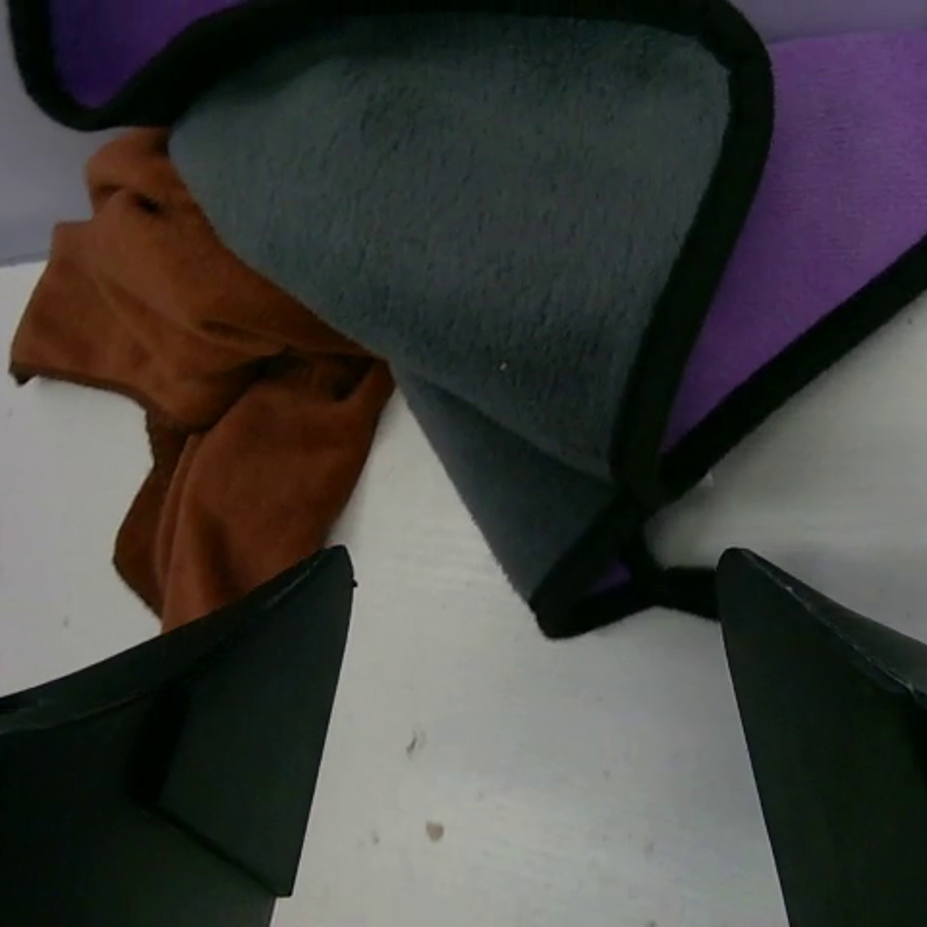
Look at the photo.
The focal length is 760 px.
required lateral move for the towel near (261,400)	Left.
the purple cloth near (897,124) separation from fingertips	5.5 in.
the black edging near (561,603) distance (gripper tips)	2.0 in.
